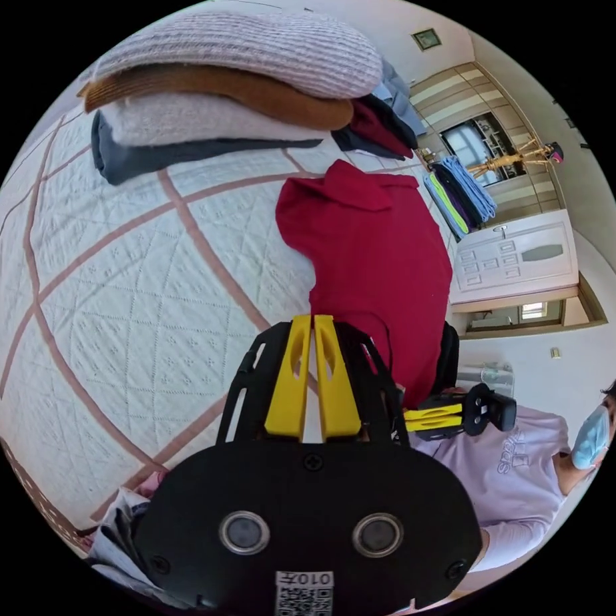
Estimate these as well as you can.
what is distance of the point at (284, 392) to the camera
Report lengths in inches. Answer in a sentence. From the viewpoint of this photo, the point at (284, 392) is 3 inches away.
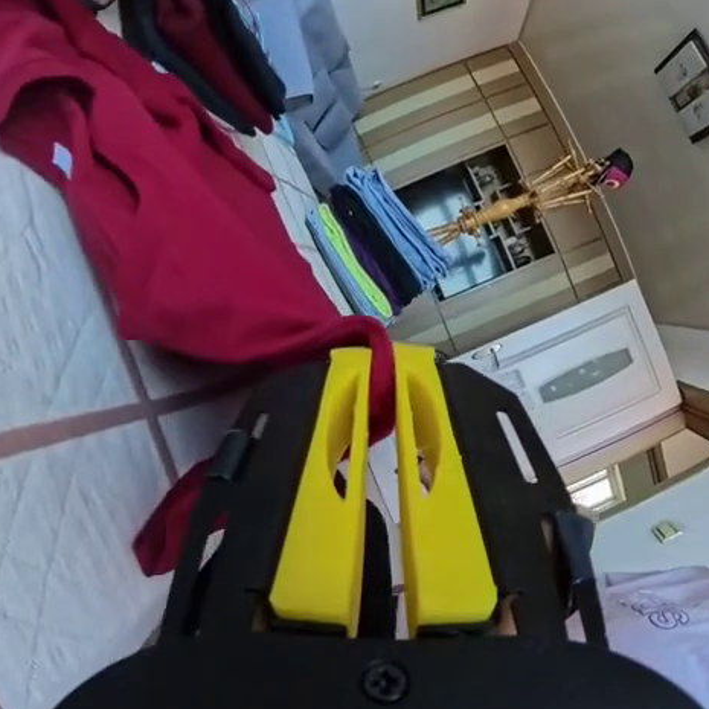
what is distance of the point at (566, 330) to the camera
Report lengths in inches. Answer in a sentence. From the viewpoint of this photo, the point at (566, 330) is 101 inches away.
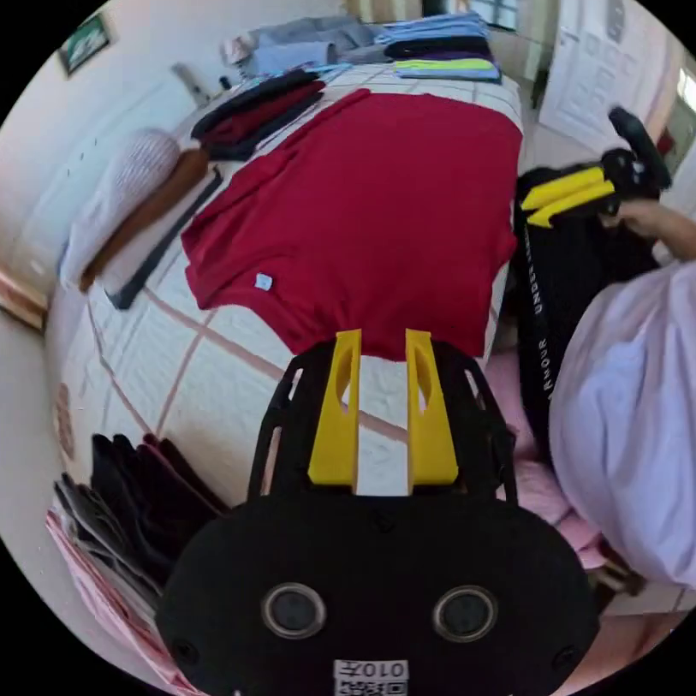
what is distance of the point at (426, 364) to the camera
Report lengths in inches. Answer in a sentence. From the viewpoint of this photo, the point at (426, 364) is 4 inches away.
